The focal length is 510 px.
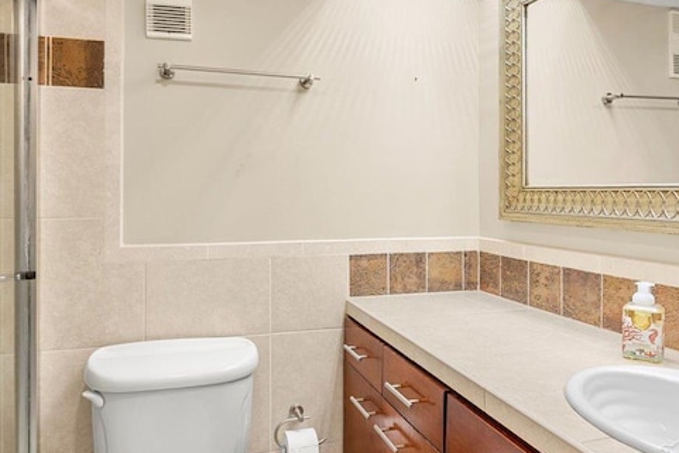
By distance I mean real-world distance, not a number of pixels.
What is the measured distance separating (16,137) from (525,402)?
1416mm

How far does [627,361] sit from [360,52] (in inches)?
50.3

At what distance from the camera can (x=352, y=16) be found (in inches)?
71.4

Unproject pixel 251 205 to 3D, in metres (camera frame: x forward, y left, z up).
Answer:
(1.72, 0.29, 0.07)

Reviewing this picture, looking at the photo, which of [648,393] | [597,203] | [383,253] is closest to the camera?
[648,393]

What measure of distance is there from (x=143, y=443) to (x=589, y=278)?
130 centimetres

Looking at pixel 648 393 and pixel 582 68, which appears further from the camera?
pixel 582 68

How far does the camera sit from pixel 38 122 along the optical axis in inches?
59.5

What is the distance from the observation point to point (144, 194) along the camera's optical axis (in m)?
1.61

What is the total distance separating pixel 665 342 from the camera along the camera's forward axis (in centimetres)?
122

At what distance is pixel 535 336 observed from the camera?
134 centimetres

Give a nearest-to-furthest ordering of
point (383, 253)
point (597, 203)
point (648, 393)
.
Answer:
1. point (648, 393)
2. point (597, 203)
3. point (383, 253)

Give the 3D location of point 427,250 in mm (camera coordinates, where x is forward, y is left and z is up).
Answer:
(1896, -323, -88)

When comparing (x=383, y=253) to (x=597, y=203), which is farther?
(x=383, y=253)

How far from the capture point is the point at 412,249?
188cm

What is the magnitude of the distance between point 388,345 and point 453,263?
0.60 meters

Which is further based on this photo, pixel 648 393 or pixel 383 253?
pixel 383 253

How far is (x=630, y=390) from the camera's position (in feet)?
3.51

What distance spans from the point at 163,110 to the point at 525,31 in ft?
4.02

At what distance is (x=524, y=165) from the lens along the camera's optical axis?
5.65 ft

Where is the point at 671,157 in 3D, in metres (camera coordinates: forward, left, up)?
(1.23, -0.79, 0.17)

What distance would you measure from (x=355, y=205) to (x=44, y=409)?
46.0 inches

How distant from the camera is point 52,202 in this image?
1533 millimetres
